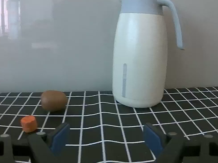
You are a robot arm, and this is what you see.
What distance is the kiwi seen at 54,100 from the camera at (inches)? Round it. The camera is 14 inches from the kiwi seen at 54,100.
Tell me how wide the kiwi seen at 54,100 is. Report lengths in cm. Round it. Best guess: 6 centimeters.
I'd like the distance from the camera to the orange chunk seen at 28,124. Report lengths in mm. Close to 278 millimeters.
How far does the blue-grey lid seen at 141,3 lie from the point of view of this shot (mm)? 302 millimeters from the camera.
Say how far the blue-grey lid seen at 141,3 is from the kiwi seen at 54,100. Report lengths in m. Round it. Somewhere around 0.27 meters.
